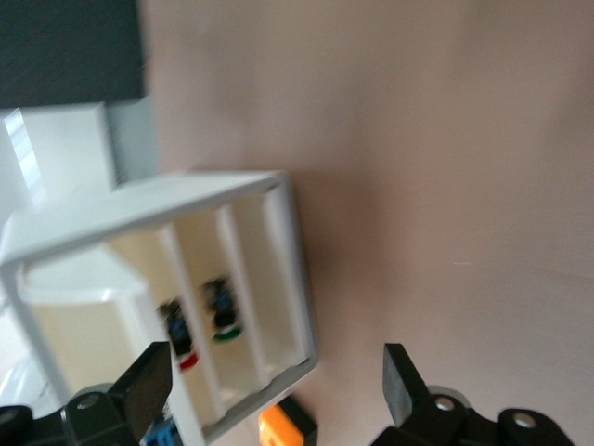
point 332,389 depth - 51 cm
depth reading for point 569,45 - 20 cm
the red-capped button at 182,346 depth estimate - 41 cm
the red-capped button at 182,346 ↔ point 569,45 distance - 43 cm
